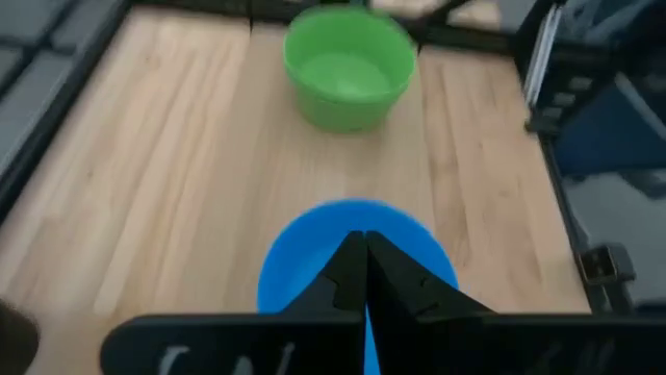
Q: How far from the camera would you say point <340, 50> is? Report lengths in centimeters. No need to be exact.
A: Maybe 35 cm.
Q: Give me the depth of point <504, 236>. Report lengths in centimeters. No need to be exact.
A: 46 cm or so.
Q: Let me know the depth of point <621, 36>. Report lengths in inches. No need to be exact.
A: Maybe 26 in.
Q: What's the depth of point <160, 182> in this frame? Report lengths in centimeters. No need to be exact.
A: The depth is 44 cm.
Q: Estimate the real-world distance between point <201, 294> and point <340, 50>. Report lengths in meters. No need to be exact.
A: My estimate is 0.27 m.
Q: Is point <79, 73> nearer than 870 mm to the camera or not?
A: yes
